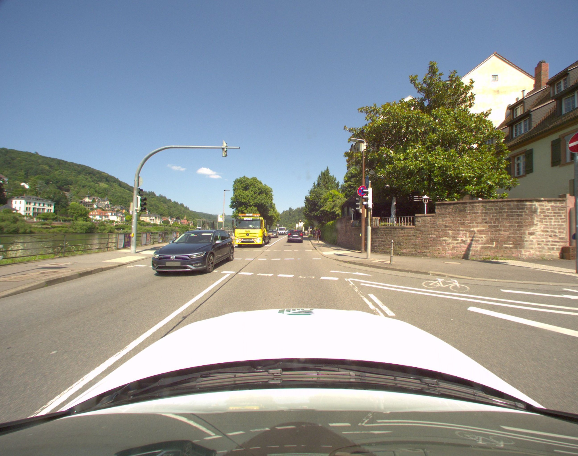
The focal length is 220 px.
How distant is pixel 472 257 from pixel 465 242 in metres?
0.67

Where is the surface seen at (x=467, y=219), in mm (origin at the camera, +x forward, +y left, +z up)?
(9184, -7387, 297)

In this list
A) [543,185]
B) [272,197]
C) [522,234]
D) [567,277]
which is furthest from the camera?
[272,197]

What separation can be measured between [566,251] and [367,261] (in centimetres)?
744

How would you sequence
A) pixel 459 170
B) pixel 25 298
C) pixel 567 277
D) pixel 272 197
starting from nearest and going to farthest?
pixel 25 298
pixel 567 277
pixel 459 170
pixel 272 197

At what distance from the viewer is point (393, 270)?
7.30 meters

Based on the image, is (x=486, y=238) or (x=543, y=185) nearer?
(x=486, y=238)

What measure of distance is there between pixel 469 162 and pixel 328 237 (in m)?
15.7

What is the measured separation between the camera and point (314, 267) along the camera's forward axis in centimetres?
810

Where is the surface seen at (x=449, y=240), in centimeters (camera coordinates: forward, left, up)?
(948, -687, -60)

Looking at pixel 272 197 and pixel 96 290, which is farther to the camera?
pixel 272 197

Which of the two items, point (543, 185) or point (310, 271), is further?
point (543, 185)

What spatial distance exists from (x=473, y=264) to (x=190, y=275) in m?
9.95

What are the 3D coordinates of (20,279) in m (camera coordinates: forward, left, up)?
(5.88, 7.42, -1.43)

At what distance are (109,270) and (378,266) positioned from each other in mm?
10041

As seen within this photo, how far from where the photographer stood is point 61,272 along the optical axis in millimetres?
6915

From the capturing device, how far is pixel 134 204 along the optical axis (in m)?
12.3

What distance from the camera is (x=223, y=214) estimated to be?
31990 mm

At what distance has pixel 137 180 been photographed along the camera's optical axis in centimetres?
1242

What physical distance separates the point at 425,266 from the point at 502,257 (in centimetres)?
400

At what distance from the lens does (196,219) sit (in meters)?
26.3

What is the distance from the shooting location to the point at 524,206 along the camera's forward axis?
338 inches

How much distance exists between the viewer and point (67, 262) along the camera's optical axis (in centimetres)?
883
